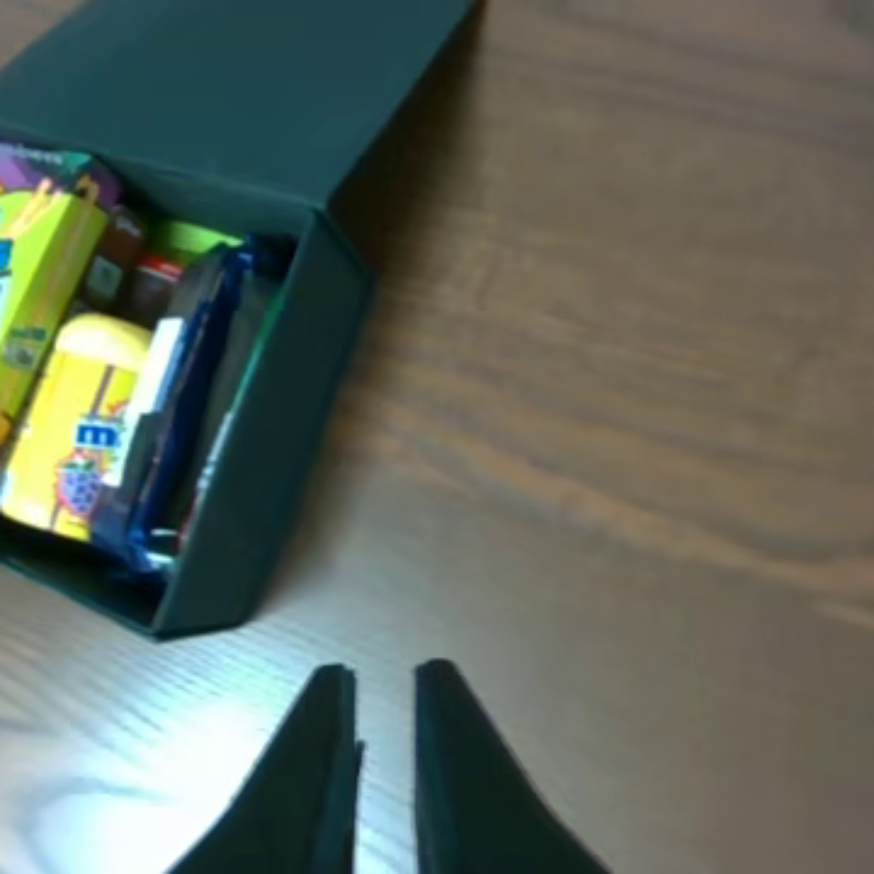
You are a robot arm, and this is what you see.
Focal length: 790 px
If the image were mistakenly rotated 180 degrees, which side of centre would the box located at (231, 98) land on, left or right?
Answer:
right
Does the left half of the photo contain less or more of the box located at (231, 98) than the right half?
Answer:
more
